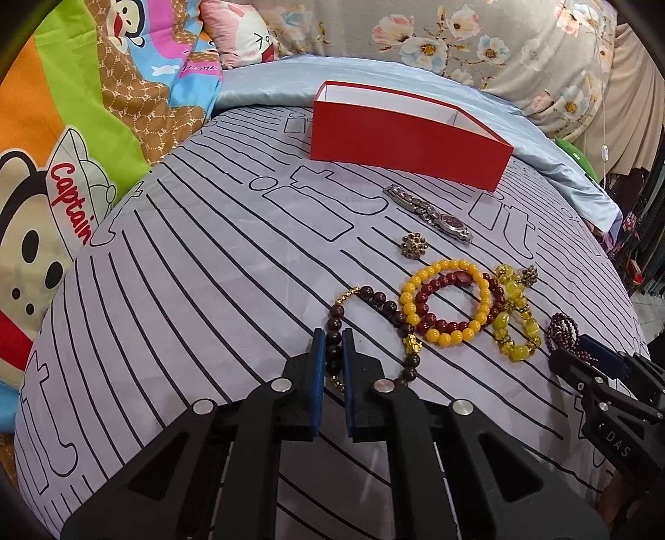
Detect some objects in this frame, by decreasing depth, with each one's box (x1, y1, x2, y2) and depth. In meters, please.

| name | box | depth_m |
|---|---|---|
| light blue blanket | [214, 55, 619, 233] | 0.425 |
| red box | [310, 81, 514, 191] | 0.217 |
| silver wristwatch | [384, 184, 473, 243] | 0.193 |
| jeweled ring | [400, 233, 429, 260] | 0.168 |
| yellow crystal bracelet | [493, 265, 542, 362] | 0.148 |
| dark brown bead bracelet | [325, 285, 420, 391] | 0.141 |

